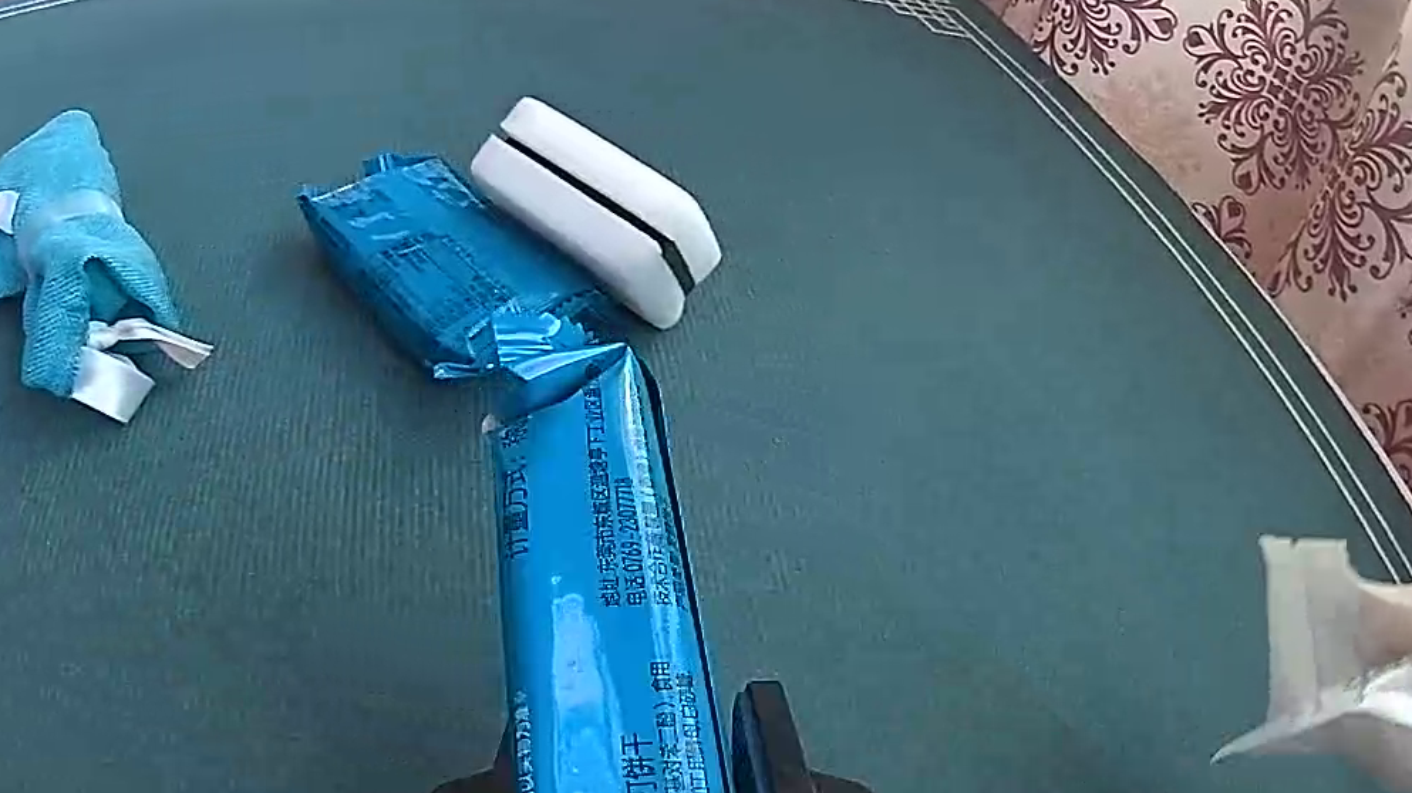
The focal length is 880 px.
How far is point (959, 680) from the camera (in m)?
0.186
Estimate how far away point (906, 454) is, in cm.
22.7
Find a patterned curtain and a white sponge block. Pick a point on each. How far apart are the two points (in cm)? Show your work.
Patterned curtain: at (1365, 122), depth ≈ 26.3 cm
White sponge block: at (597, 208), depth ≈ 20.6 cm
Gap across the image ≈ 33.4 cm
Depth gap = 26.3 - 20.6 = 5.7 cm
Distance = √(gap across the image² + depth gap²) = √(33.4² + 5.7²) = 33.9 cm
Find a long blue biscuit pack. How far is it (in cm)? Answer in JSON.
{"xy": [605, 662], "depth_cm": 9.3}
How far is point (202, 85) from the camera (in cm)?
29.6
